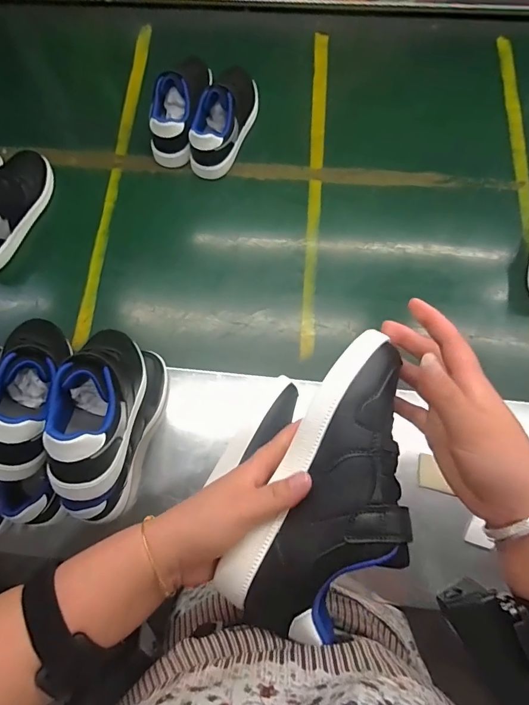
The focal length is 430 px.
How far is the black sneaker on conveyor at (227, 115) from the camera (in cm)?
73.5
